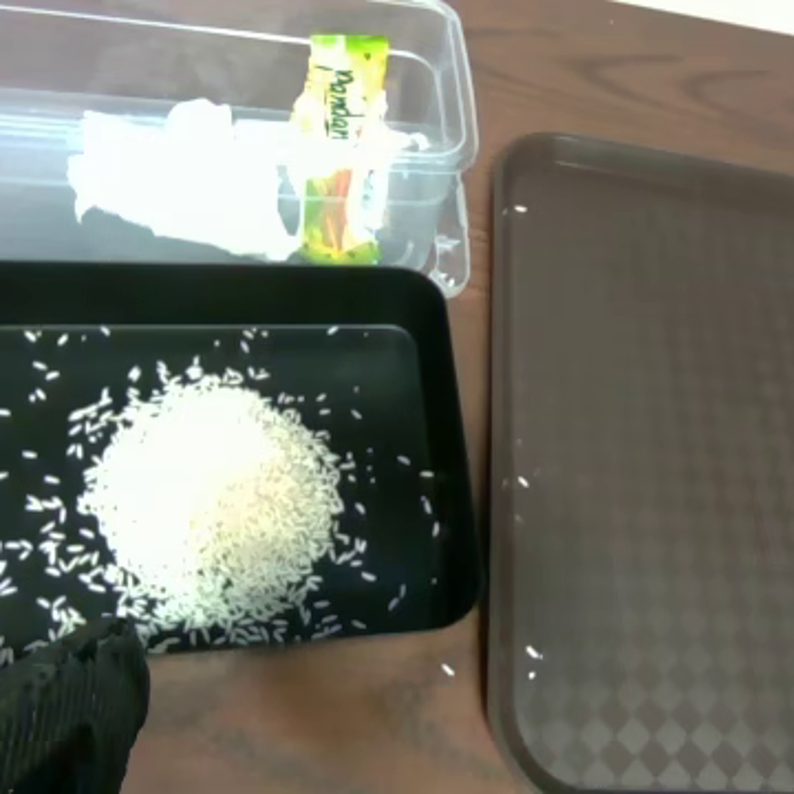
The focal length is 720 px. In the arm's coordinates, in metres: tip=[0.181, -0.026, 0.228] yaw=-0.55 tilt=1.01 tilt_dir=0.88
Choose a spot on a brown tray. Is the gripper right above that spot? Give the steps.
Brown tray: pixel (744, 488)
Spot straight below the gripper: (351, 766)
Offset right in the image ≈ 0.204 m
Offset up in the image ≈ 0.142 m
Image right, in the arm's axes = (cos(yaw), sin(yaw)) = (cos(-0.55), sin(-0.55)) = (0.853, -0.523)
Image up, in the arm's axes = (-sin(yaw), cos(yaw)) = (0.523, 0.853)
Move = offset right × image right + offset up × image up = 0.204 × (0.853, -0.523) + 0.142 × (0.523, 0.853) = (0.248, 0.014) m
Goal = tip + move = (0.181, -0.026) + (0.248, 0.014) = (0.429, -0.012) m
Length of the move = √(0.248² + 0.014²) = 0.248 m
Lined up (within 0.02 m)? 0.248 ≥ 0.02, so no
